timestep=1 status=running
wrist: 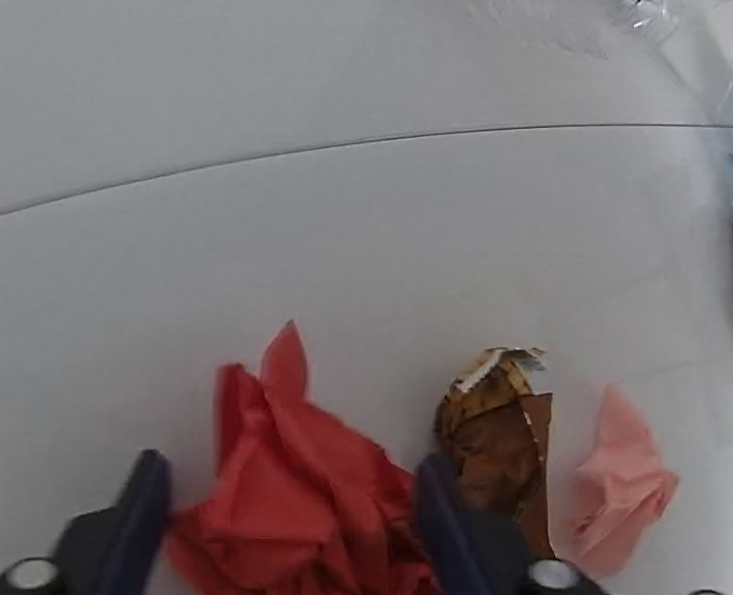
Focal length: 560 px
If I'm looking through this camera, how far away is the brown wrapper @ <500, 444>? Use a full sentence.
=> The distance from the camera to the brown wrapper @ <500, 444> is 0.136 meters.
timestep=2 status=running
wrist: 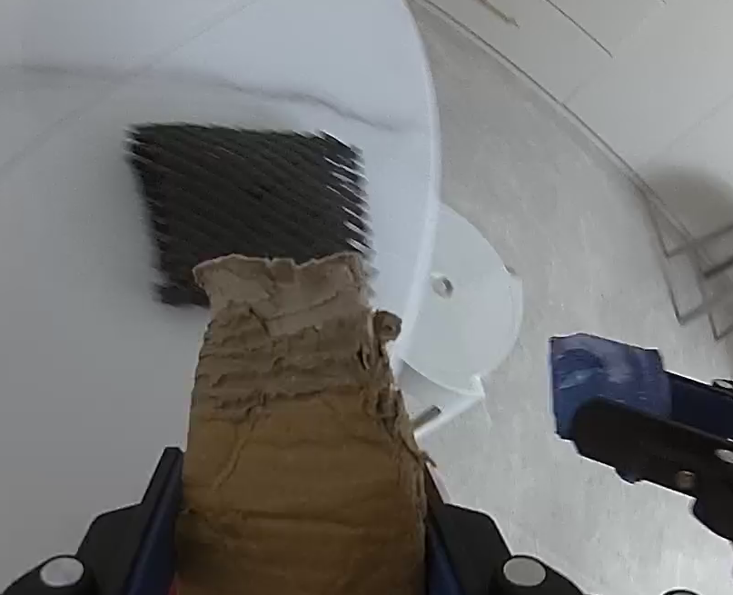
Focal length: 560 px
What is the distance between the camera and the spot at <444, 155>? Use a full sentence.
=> The spot at <444, 155> appears at a camera distance of 1.552 meters.
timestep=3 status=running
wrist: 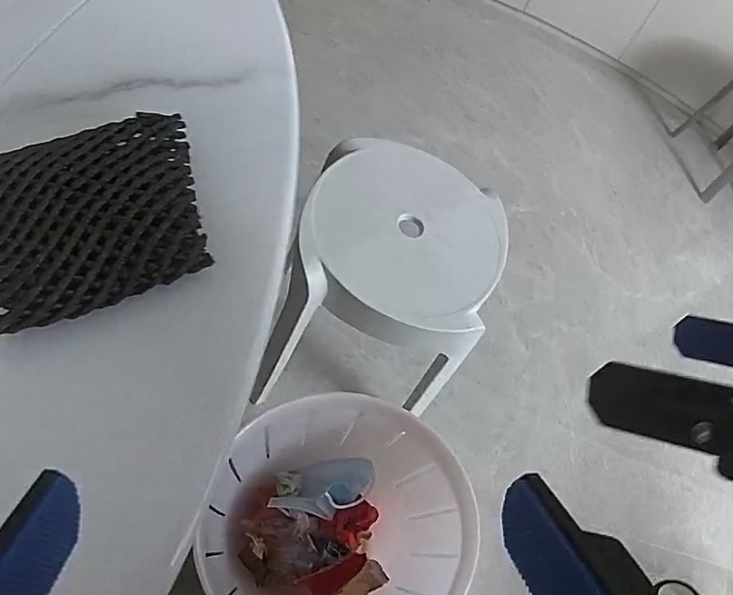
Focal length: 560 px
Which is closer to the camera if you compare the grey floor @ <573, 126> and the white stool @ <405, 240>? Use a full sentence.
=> Between the grey floor @ <573, 126> and the white stool @ <405, 240>, the one that comes first in depth is the white stool.
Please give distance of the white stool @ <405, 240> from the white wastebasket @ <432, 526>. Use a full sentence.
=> A string stretched from the white stool @ <405, 240> to the white wastebasket @ <432, 526> would measure 0.349 meters.
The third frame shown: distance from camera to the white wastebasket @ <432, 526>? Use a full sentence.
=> From the lens, the white wastebasket @ <432, 526> is about 0.525 meters away.
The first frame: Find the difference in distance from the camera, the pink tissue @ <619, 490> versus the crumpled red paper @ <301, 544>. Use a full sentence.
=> Behind the crumpled red paper @ <301, 544>, at a greater camera distance, sits the pink tissue @ <619, 490>, by 0.061 meters.
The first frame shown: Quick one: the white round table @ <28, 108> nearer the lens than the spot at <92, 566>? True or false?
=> false
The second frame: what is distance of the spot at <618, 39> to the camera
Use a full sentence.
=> From where the picture was taken, the spot at <618, 39> is about 1.638 meters away.
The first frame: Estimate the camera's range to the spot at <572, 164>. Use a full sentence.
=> The spot at <572, 164> has a depth from the camera of 0.212 meters.
